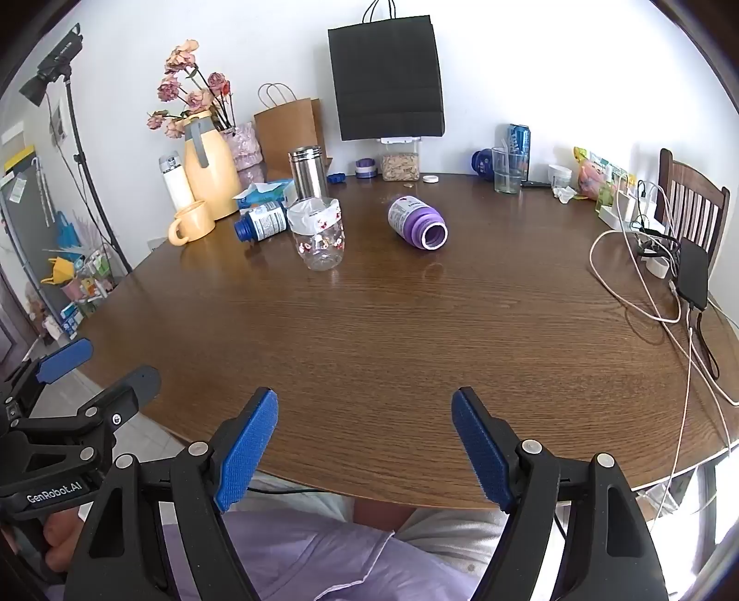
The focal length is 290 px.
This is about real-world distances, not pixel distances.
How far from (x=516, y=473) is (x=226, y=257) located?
20.82 inches

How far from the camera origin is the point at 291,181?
0.607 metres

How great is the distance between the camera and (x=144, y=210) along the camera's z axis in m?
1.020

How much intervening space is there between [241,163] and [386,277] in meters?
0.655

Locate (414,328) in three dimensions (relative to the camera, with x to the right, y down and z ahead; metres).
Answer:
(0.049, 0.016, 0.290)

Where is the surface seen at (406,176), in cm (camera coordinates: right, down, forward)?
(10.3, -34.4, 65.7)

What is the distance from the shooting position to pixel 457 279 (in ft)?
1.123

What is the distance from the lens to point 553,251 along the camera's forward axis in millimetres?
372

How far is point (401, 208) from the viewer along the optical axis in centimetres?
38.8

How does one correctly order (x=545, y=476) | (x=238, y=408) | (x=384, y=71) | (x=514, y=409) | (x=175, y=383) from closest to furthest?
(x=545, y=476)
(x=514, y=409)
(x=238, y=408)
(x=175, y=383)
(x=384, y=71)

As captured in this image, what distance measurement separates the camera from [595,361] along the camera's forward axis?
221 millimetres

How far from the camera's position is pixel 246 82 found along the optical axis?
1.956 feet

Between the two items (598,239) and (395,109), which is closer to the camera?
(598,239)

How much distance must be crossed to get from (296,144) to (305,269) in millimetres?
507

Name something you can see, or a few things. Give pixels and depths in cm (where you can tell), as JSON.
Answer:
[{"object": "brown table", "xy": [416, 324], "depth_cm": 29.5}, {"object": "clear glass cup", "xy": [320, 234]}]

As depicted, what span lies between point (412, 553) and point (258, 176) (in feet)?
3.101

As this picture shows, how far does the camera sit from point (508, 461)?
0.208ft

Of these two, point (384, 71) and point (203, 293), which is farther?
point (384, 71)
